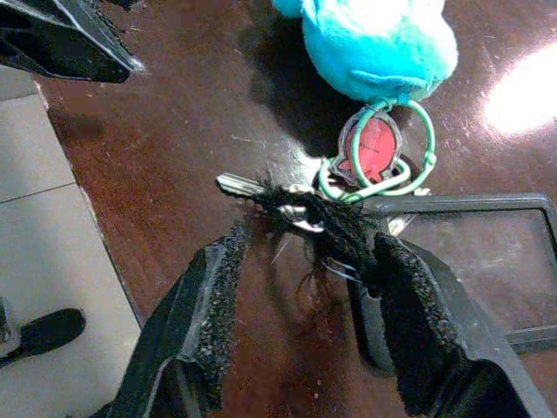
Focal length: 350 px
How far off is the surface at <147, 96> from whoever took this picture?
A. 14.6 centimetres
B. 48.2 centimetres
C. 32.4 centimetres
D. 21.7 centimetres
A
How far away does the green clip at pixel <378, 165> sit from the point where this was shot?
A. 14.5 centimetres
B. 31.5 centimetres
A
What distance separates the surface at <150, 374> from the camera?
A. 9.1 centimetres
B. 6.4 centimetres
B
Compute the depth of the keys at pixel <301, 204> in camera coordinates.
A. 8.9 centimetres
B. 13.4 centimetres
B
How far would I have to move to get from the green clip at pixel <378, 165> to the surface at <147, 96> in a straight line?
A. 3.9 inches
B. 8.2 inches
A
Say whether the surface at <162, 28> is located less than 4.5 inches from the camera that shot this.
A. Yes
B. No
B
